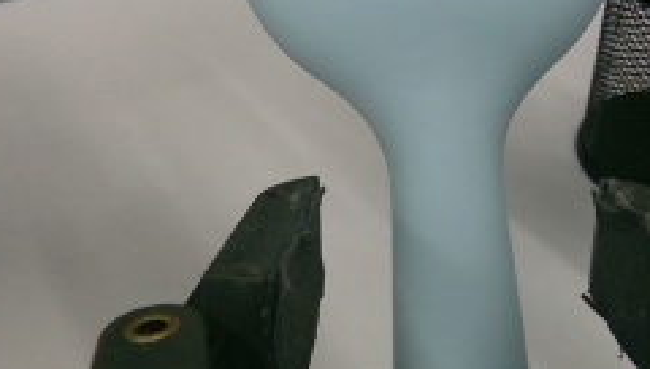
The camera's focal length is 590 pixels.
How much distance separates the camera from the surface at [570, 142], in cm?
About 27.3 cm.
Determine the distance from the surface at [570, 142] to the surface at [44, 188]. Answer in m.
I get 0.252 m.
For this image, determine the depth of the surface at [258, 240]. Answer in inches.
3.3 in from the camera.
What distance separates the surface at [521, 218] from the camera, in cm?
It's 24.6 cm away.
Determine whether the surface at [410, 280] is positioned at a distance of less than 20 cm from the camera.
Yes
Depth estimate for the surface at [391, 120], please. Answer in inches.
Roughly 4.2 in from the viewpoint.
